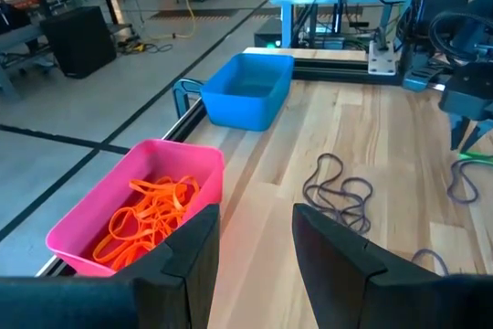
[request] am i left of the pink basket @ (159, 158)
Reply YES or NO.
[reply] NO
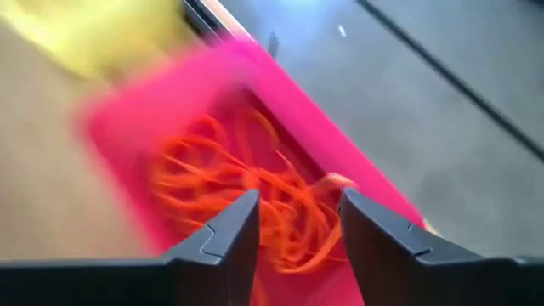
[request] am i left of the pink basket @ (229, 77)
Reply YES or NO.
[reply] NO
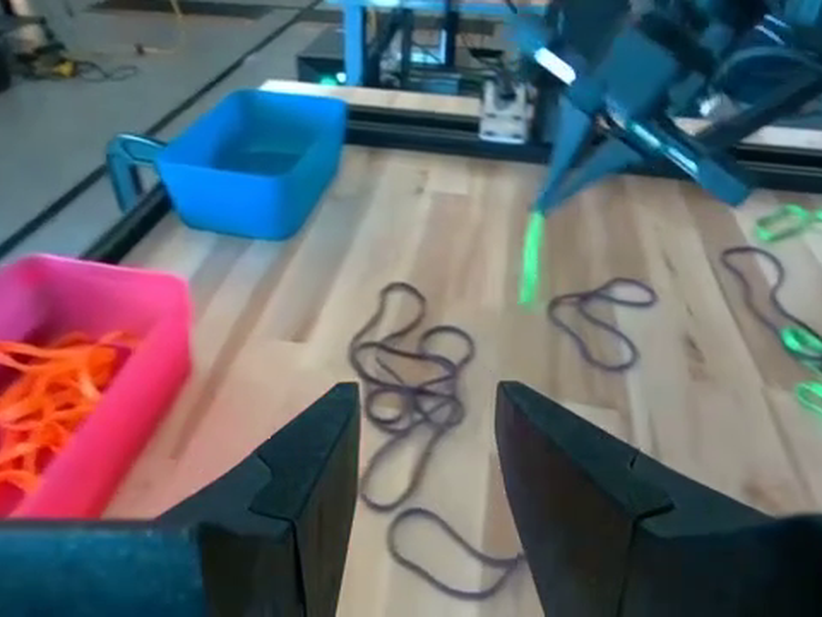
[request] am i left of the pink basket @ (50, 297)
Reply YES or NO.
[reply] NO
